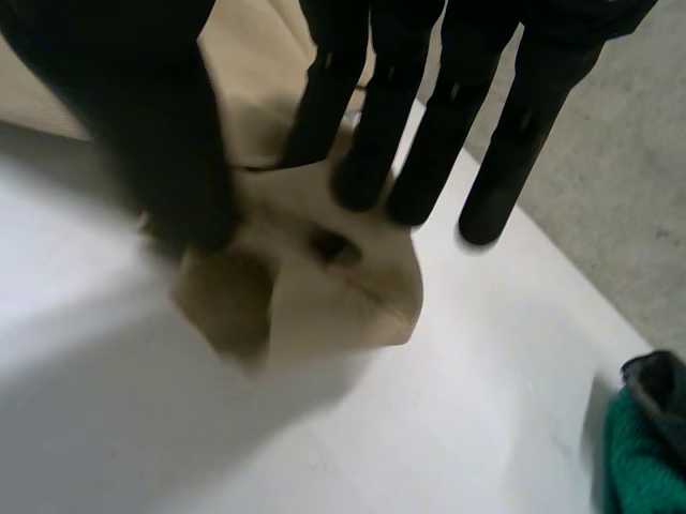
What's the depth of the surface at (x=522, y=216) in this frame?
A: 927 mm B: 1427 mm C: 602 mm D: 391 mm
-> C
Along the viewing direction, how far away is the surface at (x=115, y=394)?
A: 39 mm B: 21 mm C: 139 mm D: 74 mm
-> C
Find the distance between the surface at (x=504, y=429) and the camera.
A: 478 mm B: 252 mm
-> B
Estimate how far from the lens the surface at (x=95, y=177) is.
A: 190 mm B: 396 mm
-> A
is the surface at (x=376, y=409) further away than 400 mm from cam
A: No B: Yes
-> A
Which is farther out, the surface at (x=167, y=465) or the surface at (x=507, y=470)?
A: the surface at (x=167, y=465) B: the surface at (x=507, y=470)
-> B
